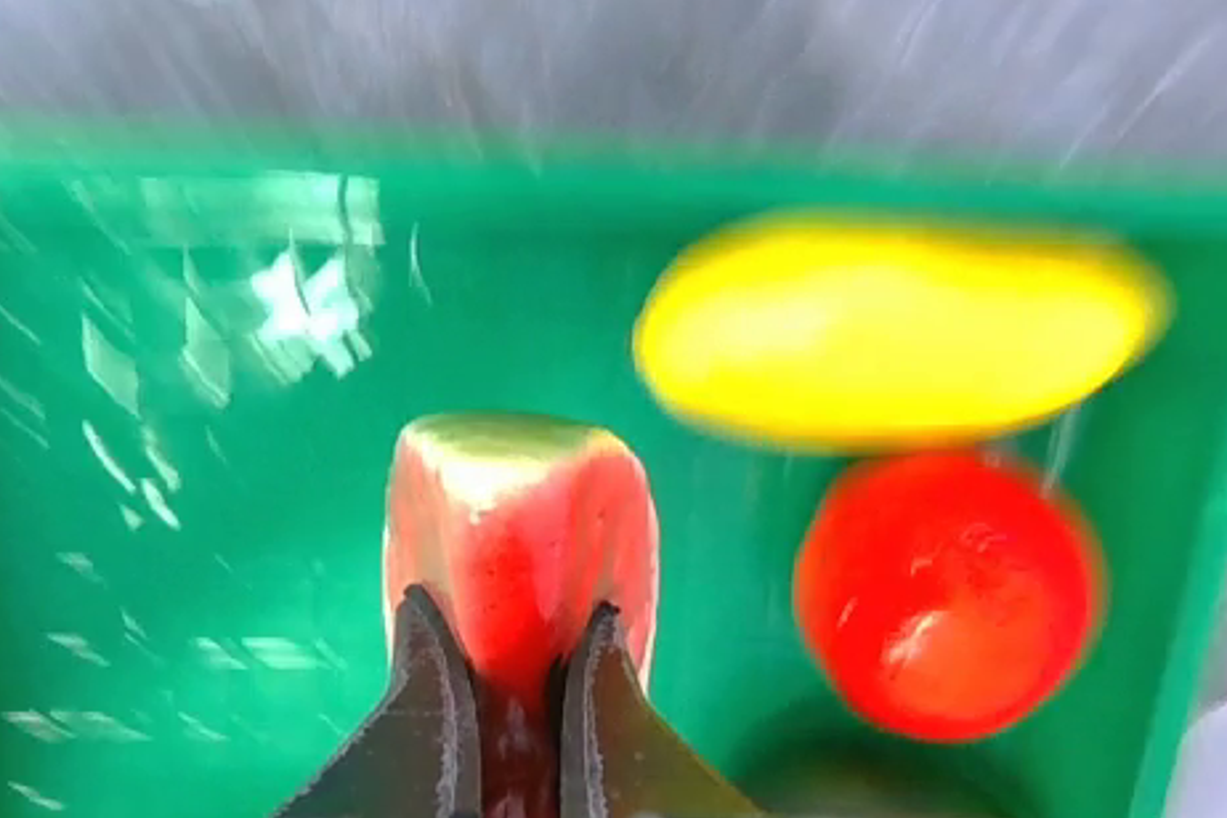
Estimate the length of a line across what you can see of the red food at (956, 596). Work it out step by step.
True size ≈ 8.2 cm
Opposite edges: (795, 596), (1100, 596)
Size in pixels = 1100 - 795 = 305 px
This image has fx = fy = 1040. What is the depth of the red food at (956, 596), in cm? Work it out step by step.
Distance = focal length * true size / size in pixels = 1040 * 8.2 / 305 = 28.0 cm
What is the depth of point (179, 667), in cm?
32.7
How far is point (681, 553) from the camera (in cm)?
32.6
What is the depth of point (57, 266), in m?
0.28
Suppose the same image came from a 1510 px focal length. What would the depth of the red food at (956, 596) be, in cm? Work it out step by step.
Distance = focal length * true size / size in pixels = 1510 * 8.2 / 305 = 40.6 cm
